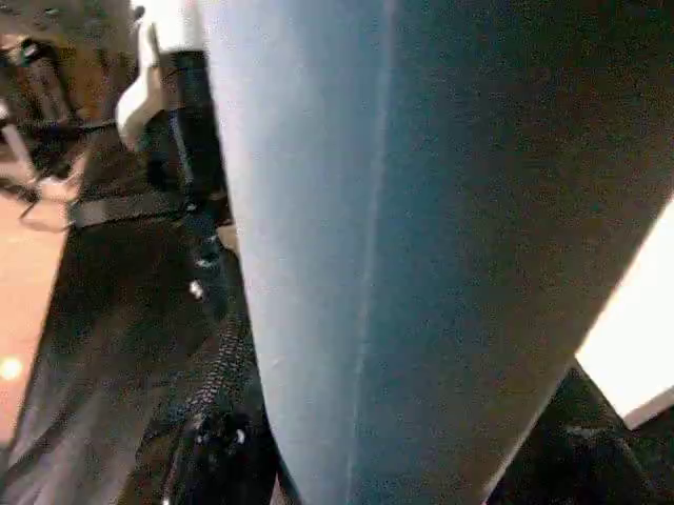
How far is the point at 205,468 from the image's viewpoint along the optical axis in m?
0.064

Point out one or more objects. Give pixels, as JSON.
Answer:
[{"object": "leg", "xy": [422, 254]}]

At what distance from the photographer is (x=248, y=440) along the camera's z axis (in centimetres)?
7.2

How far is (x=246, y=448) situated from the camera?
0.236ft
